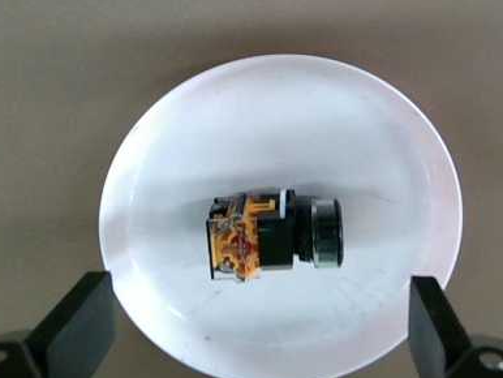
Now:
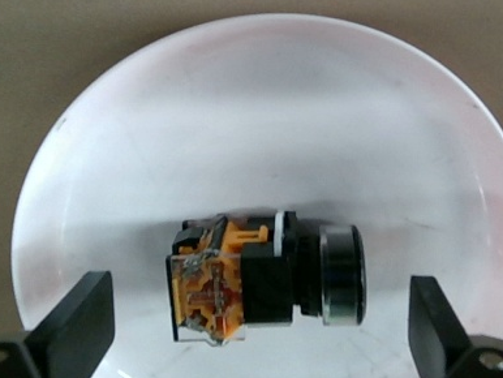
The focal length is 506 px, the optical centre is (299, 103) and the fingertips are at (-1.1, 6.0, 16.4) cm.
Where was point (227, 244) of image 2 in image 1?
[247, 211]
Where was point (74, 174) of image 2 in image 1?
[139, 165]
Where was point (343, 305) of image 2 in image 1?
[327, 253]
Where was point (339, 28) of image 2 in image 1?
[323, 62]
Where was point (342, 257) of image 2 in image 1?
[326, 220]
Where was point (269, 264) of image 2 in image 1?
[276, 225]
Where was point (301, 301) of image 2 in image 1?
[299, 251]
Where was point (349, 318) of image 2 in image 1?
[332, 263]
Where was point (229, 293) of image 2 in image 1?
[249, 245]
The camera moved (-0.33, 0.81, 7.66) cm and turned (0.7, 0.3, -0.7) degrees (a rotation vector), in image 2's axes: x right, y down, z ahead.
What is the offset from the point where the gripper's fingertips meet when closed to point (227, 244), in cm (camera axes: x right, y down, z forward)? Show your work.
Match in image 1: (247, 211)
Lens distortion: small
Corrected for the turn = (247, 211) rotated by (-0.7, -0.3, 0.7) degrees = (243, 217)
Disparity in y = 217 − 244 = -27 px
Pixels from centre = 217 − 103 = 114 px
Depth = (focal length × move down − pixels from centre × move ahead) ÷ disparity = (506 × 0.81 − 114 × 7.66) ÷ (-27) = (409.86 − 873.24) ÷ (-27) = -463.38 ÷ (-27) = 17.2 cm
Right of the camera = (x − centre x) × depth ÷ focal length = (227 − 299) × 17.2 ÷ 506 = -2.4 cm
Down from the camera = (y − centre y) × depth ÷ focal length = (244 − 103) × 17.2 ÷ 506 = 4.8 cm
Offset = (right, down, depth) − fingertips = (-2.4, 4.8, 17.2) − (-1.1, 6.0, 16.4) = (-1.3, -1.2, 0.8) cm
Between the fingers? maybe
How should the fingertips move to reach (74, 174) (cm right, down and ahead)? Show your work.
Match in image 1: (139, 165)
Lens distortion: small
Corrected for the turn = (139, 165) rotated by (-0.7, -0.3, 0.7) degrees = (135, 169)
Disparity in x = 135 − 74 = 61 px
Pixels from centre = 135 − 299 = -164 px
Depth = (focal length × move right − pixels from centre × move ahead) ÷ disparity = (506 × (-0.33) − (-164) × 7.66) ÷ 61 = (-166.98 − (-1256.24)) ÷ 61 = 1089.26 ÷ 61 = 17.9 cm
Right of the camera = (x − centre x) × depth ÷ focal length = (74 − 299) × 17.9 ÷ 506 = -8.0 cm
Down from the camera = (y − centre y) × depth ÷ focal length = (174 − 103) × 17.9 ÷ 506 = 2.5 cm
Offset = (right, down, depth) − fingertips = (-8.0, 2.5, 17.9) − (-1.1, 6.0, 16.4) = (-6.9, -3.5, 1.5) cm
Between the fingers? no
